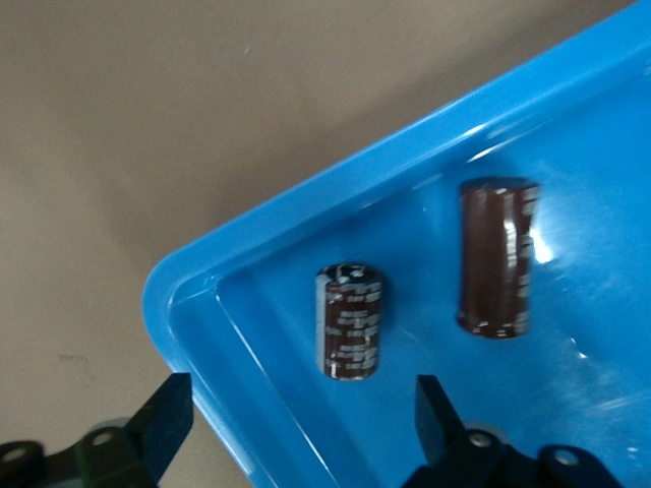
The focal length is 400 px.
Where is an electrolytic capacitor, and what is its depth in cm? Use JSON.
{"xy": [498, 203], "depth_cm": 13.9}
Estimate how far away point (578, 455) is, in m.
0.10
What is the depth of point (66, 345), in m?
0.24
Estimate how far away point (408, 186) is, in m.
0.17
